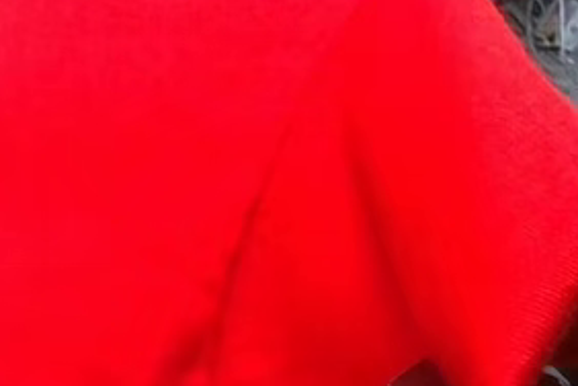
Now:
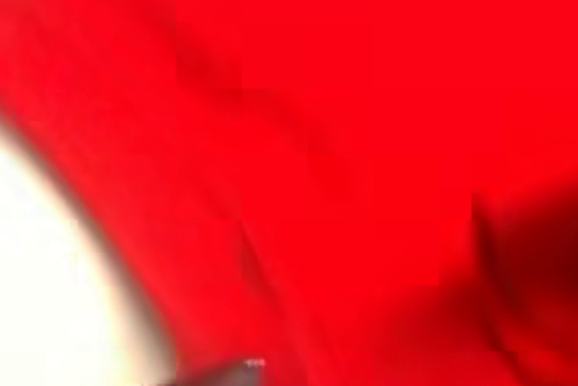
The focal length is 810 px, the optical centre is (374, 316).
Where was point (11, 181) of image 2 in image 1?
out of view
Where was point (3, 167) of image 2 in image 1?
out of view
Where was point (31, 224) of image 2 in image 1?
out of view
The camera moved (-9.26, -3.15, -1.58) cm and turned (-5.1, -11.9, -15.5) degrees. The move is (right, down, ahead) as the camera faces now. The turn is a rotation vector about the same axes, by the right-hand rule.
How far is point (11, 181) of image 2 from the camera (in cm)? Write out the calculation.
In image 1: out of view, so can't triangulate
Depth ≈ 13.9 cm
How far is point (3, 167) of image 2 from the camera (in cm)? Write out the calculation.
In image 1: out of view, so can't triangulate
Depth ≈ 14.0 cm
